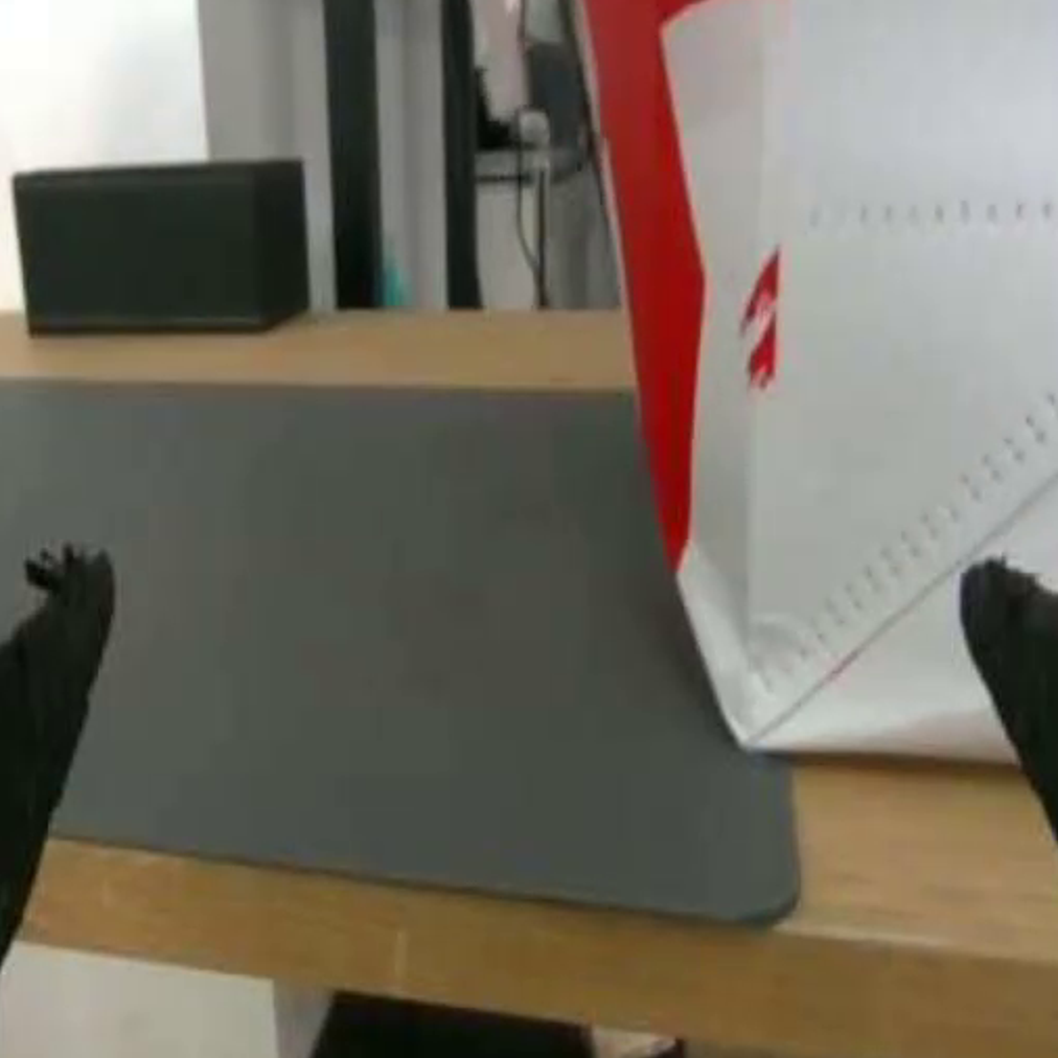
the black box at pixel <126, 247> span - 22.3 cm
